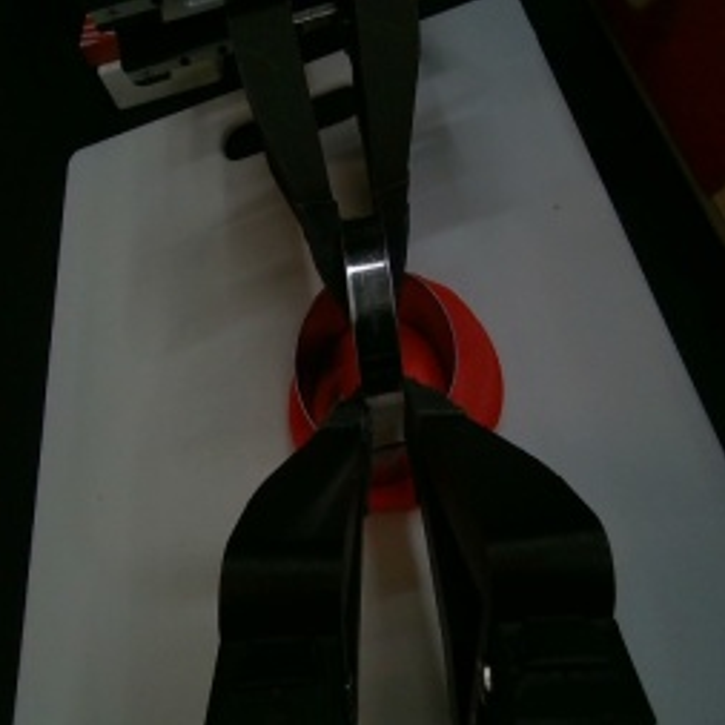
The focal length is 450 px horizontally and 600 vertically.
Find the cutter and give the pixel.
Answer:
[371,296]

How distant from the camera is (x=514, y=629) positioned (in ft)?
0.230

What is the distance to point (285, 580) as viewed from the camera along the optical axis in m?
0.070

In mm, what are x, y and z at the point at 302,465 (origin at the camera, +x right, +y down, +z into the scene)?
(-13, 17, 99)

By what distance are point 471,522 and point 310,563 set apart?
0.096 ft

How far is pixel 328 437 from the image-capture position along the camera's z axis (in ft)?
0.369

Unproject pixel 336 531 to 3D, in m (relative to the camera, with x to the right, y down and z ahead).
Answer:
(-0.004, 0.022, 0.078)

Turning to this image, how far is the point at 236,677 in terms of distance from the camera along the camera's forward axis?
67 millimetres

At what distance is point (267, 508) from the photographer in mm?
83

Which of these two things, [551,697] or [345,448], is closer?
[551,697]

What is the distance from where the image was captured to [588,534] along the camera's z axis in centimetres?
7.2

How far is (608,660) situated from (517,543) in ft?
0.057

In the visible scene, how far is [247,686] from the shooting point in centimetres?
6.6

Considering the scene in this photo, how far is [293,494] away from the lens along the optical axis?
88 mm
